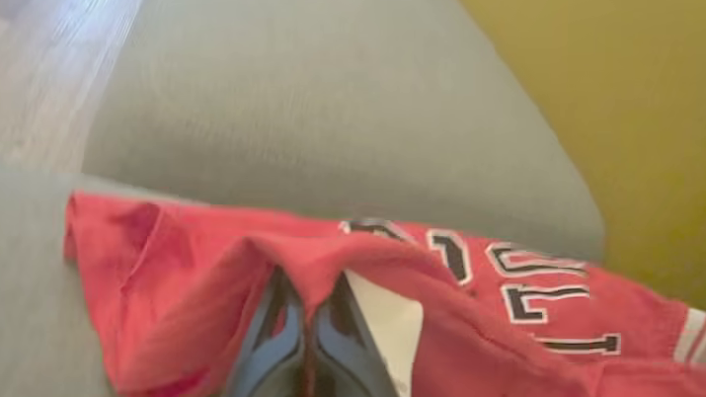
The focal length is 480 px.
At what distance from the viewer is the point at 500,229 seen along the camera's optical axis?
1.711 feet

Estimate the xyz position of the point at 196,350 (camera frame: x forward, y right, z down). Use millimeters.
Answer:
(138, -47, 46)

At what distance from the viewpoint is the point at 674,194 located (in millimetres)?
563

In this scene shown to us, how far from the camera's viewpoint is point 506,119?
616 millimetres

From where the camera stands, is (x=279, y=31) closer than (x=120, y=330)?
No

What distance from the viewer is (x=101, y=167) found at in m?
0.393

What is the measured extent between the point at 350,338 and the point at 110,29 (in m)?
1.145

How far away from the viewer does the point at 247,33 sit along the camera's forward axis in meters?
0.457

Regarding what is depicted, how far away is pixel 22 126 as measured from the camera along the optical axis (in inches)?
28.31

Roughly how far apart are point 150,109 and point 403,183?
0.233 m

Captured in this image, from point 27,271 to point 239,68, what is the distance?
0.280m

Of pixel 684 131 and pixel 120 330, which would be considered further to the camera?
pixel 684 131

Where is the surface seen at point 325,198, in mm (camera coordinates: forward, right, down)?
(438, -25, 1)

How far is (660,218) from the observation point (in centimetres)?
57.1

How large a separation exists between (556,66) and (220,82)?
0.552 m

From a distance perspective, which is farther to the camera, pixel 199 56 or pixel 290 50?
pixel 290 50

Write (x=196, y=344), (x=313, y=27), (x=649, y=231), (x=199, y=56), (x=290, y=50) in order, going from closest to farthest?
1. (x=196, y=344)
2. (x=199, y=56)
3. (x=290, y=50)
4. (x=313, y=27)
5. (x=649, y=231)

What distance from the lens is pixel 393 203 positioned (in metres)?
0.464

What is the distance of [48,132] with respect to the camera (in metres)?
0.734

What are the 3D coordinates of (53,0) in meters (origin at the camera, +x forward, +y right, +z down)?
(0.999, -0.645, -0.430)

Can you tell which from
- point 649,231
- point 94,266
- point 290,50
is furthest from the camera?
point 649,231

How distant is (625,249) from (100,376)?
1.969 feet

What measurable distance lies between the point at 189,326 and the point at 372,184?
0.329 metres
